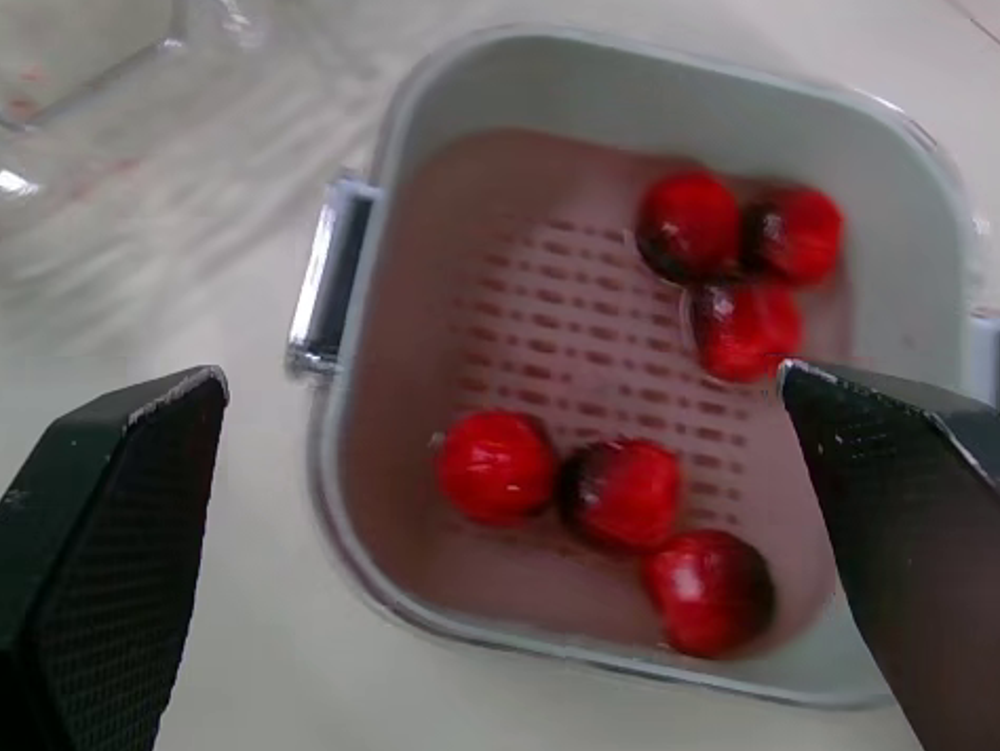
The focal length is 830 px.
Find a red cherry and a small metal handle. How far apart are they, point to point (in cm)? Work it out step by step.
Red cherry: at (709, 585), depth ≈ 21.4 cm
Small metal handle: at (338, 239), depth ≈ 18.0 cm
Offset in the image plane ≈ 12.6 cm
Depth offset = 21.4 - 18.0 = 3.4 cm
Total distance = √(offset in the image plane² + depth offset²) = √(12.6² + 3.4²) = 13.1 cm
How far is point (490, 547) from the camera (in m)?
0.222
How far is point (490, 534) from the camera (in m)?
0.224
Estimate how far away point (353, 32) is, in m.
0.290
